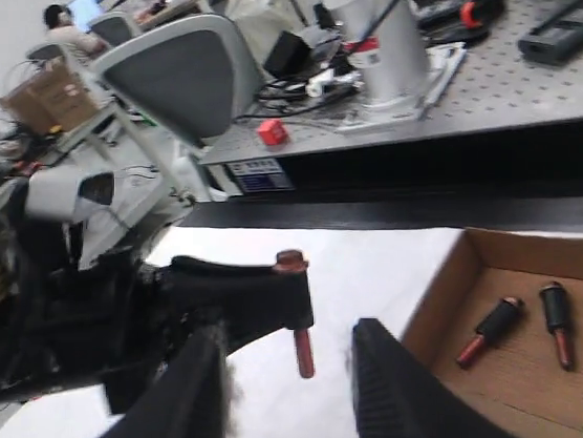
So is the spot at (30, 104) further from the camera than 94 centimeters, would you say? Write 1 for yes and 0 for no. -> 1
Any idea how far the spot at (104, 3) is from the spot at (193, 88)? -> roughly 291 centimeters
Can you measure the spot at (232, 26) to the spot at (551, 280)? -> Estimated: 86 centimeters.
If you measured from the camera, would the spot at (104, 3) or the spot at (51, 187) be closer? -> Closer: the spot at (51, 187)
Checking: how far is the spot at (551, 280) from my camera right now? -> Somewhere near 45 centimeters.
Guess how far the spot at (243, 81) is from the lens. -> Maybe 115 centimeters.
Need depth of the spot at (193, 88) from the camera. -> It's about 126 centimeters away.
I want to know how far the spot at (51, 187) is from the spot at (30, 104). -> They're about 221 centimeters apart.
